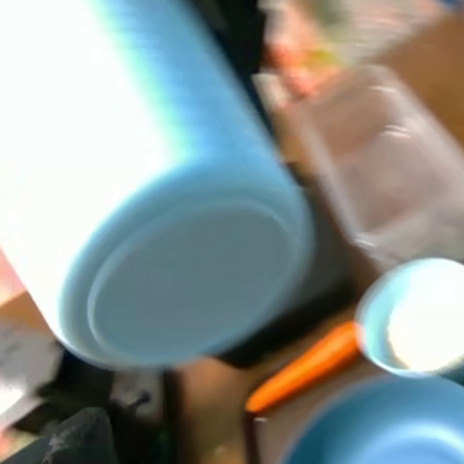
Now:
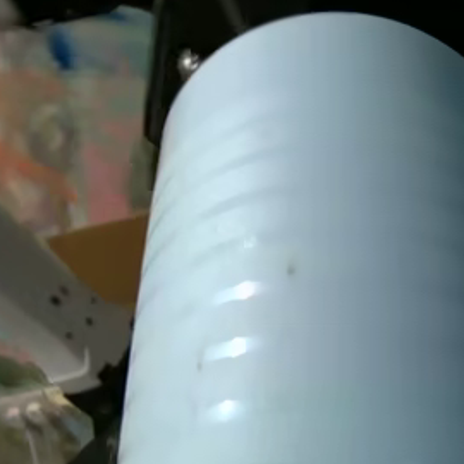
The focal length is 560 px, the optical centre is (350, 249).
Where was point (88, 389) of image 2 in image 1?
[30, 410]
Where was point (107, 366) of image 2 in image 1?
[43, 384]
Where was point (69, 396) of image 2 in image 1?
[13, 424]
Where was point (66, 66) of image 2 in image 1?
out of view
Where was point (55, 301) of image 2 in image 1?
out of view
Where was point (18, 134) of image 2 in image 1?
out of view
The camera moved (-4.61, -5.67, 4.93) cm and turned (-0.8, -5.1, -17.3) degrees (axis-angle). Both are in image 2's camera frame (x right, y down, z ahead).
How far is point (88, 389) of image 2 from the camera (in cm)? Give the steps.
In image 1: (30, 410)
Lens distortion: small
Corrected for the turn = (30, 410) rotated by (0.8, 5.1, 17.3) degrees = (63, 304)
Parallax in y = 304 - 389 = -85 px
Pixels from centre = 304 - 249 = 55 px
Depth = (focal length · move down - pixels from centre · move ahead) / parallax = (560 · (-5.67) - 55 · 4.93) / (-85) = (-3175.2 - 271.15) / (-85) = -3446.35 / (-85) = 40.5 cm
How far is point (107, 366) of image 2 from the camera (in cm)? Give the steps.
In image 1: (43, 384)
Lens distortion: small
Corrected for the turn = (43, 384) rotated by (0.8, 5.1, 17.3) degrees = (82, 285)
Parallax in y = 285 - 366 = -81 px
Pixels from centre = 285 - 249 = 36 px
Depth = (focal length · move down - pixels from centre · move ahead) / parallax = (560 · (-5.67) - 36 · 4.93) / (-81) = (-3175.2 - 177.48) / (-81) = -3352.68 / (-81) = 41.4 cm
